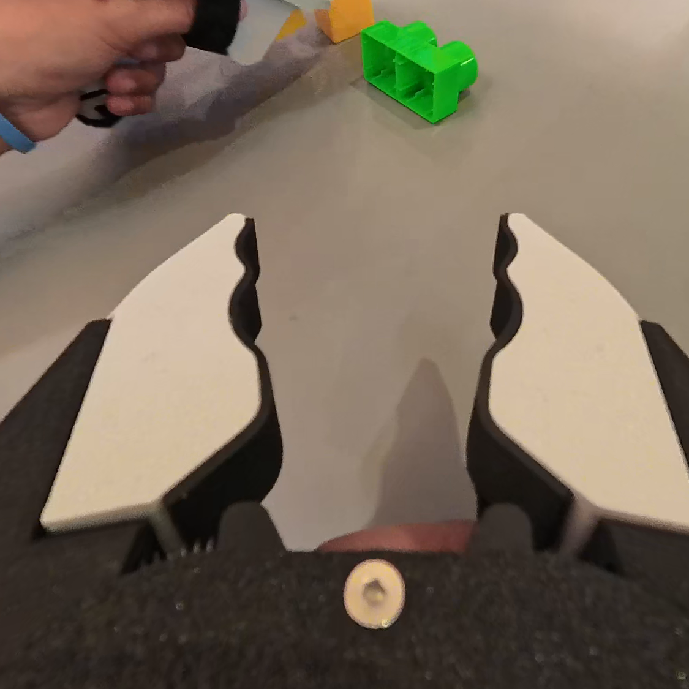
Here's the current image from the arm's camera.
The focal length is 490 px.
1. What's the camera depth reading for the spot at pixel (685, 8)?
A) 15.3 inches B) 10.0 inches
B
2. What's the camera depth reading for the spot at pixel (602, 69)?
A) 9.8 inches B) 16.8 inches C) 29.0 inches
A
3. What's the camera depth reading for the spot at pixel (157, 139)?
A) 3.2 inches B) 6.2 inches C) 11.7 inches
C
4. What's the camera depth reading for the spot at pixel (625, 218)?
A) 2.3 inches B) 8.2 inches C) 4.4 inches
B
5. What's the camera depth reading for the spot at pixel (392, 13)?
A) 12.1 inches B) 7.7 inches
A
6. What's the camera depth reading for the spot at pixel (72, 101)?
A) 14.1 inches B) 10.0 inches
B
7. Please estimate how far the spot at pixel (625, 218) lies from the spot at pixel (392, 13).
A) 4.8 inches B) 8.8 inches
B
8. depth of the spot at pixel (391, 331)
A) 8.3 inches B) 5.0 inches C) 14.0 inches
A
